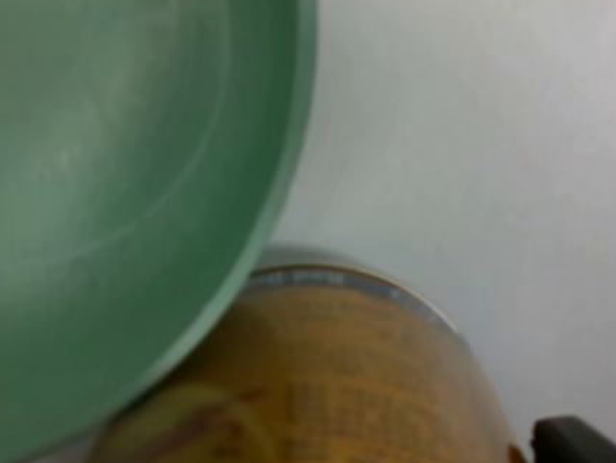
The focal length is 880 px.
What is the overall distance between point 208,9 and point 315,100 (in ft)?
0.078

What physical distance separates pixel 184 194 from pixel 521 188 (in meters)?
0.061

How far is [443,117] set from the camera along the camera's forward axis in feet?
0.510

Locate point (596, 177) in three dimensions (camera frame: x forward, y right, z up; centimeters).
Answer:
(15.7, 5.2, 1.0)

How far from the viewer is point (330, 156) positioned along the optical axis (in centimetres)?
15.8

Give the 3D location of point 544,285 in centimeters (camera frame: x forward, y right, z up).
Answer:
(16.2, 4.4, -1.0)

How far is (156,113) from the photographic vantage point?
0.510 ft

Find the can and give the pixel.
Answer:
(311,436)

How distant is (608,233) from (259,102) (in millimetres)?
68

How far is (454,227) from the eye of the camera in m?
0.160

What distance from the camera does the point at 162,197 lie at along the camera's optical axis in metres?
0.158

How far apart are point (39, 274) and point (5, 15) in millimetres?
45

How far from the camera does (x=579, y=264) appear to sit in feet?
0.529

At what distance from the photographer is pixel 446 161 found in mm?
157

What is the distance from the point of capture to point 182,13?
0.151 metres
